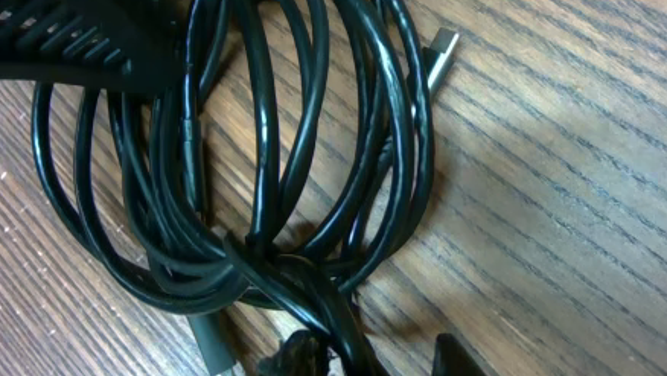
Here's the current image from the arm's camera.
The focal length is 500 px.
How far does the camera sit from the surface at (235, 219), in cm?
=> 16.3 cm
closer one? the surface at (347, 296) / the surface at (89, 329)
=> the surface at (347, 296)
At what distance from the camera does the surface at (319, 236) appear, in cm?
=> 14.3 cm
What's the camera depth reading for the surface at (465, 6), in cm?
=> 14.4 cm
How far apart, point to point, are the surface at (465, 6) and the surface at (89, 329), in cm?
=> 16.4 cm
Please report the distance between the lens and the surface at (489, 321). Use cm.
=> 13.8 cm
